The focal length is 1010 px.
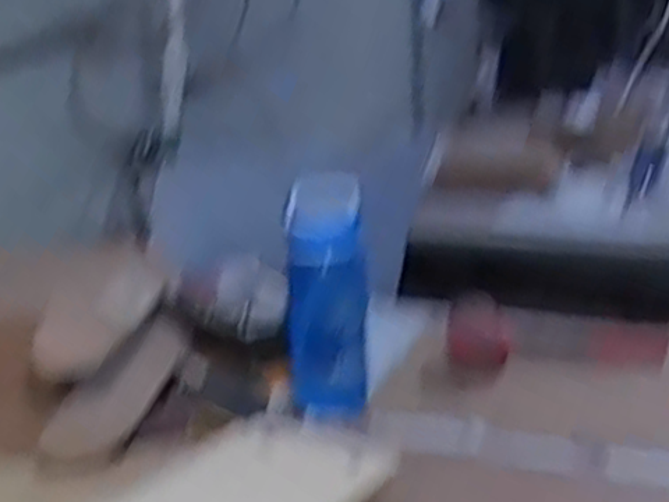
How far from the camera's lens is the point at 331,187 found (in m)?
1.333

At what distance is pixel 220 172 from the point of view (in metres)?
2.190

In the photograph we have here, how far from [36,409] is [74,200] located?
54.1 cm

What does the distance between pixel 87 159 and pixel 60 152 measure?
0.048 meters

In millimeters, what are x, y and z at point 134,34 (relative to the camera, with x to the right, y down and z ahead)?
(-410, -444, 2077)

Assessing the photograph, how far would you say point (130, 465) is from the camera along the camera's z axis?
1152 millimetres

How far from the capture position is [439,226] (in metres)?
2.401

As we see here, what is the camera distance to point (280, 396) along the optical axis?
53.31 inches

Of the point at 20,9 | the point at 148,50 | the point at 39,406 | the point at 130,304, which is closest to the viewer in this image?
the point at 39,406

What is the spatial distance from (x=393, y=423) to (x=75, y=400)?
38.8 centimetres

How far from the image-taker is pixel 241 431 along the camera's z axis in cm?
106.0

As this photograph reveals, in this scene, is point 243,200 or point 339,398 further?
point 243,200

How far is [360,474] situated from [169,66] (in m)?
1.425

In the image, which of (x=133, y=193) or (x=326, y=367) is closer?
(x=326, y=367)

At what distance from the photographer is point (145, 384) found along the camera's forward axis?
1298mm

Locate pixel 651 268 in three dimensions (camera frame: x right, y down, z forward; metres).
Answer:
(0.710, 0.040, 2.257)

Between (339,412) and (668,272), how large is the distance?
1.148 m

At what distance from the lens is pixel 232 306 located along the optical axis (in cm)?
159.4

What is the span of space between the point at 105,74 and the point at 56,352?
0.781 meters

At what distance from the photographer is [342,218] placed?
52.07 inches

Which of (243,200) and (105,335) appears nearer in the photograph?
(105,335)

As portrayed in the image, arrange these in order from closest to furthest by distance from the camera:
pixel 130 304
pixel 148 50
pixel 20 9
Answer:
pixel 130 304
pixel 20 9
pixel 148 50

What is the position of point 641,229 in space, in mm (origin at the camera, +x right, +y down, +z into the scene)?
(695, -48, 2284)
